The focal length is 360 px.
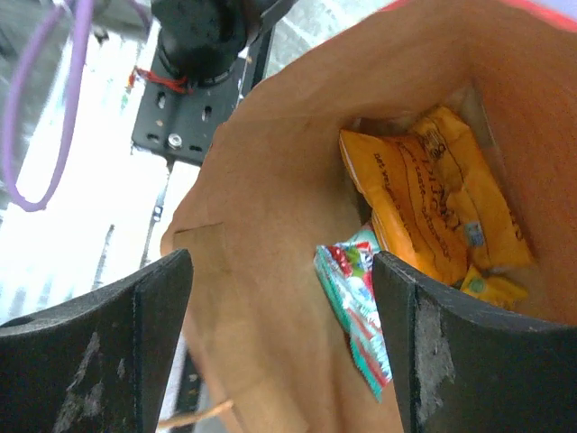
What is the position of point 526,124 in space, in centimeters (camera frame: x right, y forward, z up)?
(18.8, 28.5, 7.3)

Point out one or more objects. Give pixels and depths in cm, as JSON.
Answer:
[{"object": "teal-and-red packet", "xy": [356, 311], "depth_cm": 30.1}, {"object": "small yellow packet", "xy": [491, 290], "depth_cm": 33.4}, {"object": "paper bag", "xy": [261, 170], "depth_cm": 27.1}, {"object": "orange packet", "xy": [434, 207], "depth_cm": 33.7}]

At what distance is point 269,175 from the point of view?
0.280 m

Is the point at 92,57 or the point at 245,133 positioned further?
the point at 92,57

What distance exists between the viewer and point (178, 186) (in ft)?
0.992

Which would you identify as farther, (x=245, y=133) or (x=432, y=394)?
(x=245, y=133)

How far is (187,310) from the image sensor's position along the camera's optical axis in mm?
220

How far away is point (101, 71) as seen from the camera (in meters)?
0.294

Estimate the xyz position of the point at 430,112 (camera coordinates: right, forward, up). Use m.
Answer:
(0.137, 0.358, 0.103)

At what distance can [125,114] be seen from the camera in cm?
29.6

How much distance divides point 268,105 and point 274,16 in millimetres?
80

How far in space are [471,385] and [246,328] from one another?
0.199 metres

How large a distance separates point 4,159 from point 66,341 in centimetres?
26.1

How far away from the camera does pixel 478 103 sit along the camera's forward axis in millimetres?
342

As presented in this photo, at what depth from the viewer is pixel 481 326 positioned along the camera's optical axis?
6.6 cm

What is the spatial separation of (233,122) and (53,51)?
206mm

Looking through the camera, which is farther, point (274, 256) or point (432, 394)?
point (274, 256)

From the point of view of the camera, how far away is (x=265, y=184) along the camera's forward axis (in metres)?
0.281
